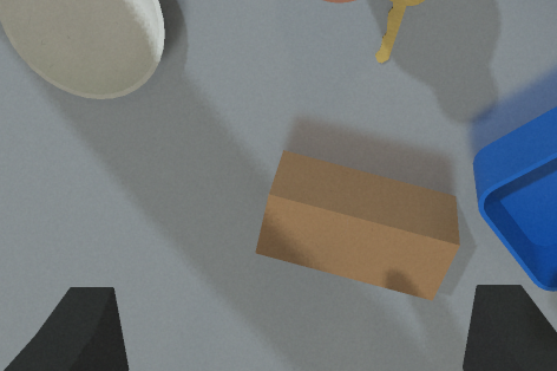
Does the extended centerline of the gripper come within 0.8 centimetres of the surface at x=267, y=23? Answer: No
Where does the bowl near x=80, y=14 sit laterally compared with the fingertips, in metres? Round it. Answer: 0.12 left
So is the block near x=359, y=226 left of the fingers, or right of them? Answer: right
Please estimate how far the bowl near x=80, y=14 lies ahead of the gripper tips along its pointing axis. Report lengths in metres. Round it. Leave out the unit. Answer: 0.26
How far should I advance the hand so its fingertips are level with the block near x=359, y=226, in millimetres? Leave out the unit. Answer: 201
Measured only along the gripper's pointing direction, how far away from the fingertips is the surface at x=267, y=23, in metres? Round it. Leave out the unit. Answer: 0.25
